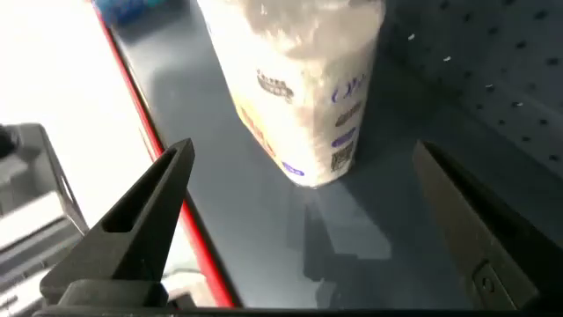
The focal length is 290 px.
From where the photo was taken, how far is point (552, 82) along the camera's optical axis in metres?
0.22

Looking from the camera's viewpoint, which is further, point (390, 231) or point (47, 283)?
point (390, 231)

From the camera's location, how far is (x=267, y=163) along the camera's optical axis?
30.6 cm

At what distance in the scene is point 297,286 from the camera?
24.4cm

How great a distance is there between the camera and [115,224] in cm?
8.0

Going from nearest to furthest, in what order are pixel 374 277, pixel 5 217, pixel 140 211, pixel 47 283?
pixel 47 283 < pixel 140 211 < pixel 374 277 < pixel 5 217

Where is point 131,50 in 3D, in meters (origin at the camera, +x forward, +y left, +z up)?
(0.443, 0.233, 0.167)

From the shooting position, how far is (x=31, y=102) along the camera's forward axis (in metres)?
0.59

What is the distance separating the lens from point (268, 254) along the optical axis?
0.857 feet

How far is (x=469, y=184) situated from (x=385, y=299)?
0.17m

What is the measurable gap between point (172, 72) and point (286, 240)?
0.29 metres

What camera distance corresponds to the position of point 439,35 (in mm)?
283

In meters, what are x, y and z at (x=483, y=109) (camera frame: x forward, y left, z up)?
(0.284, -0.202, 0.048)

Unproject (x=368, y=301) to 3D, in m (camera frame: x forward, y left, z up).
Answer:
(0.230, -0.070, -0.116)

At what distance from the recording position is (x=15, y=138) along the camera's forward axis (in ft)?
1.59

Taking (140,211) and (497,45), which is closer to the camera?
(140,211)

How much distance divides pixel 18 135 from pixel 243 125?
0.44 metres

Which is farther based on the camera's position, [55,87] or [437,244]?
[55,87]

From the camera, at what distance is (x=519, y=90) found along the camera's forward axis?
0.809 ft

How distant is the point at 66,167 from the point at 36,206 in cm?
11.2

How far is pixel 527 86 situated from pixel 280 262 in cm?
26.0

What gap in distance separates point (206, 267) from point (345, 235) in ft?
0.43

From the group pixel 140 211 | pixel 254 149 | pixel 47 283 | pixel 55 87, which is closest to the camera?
pixel 47 283
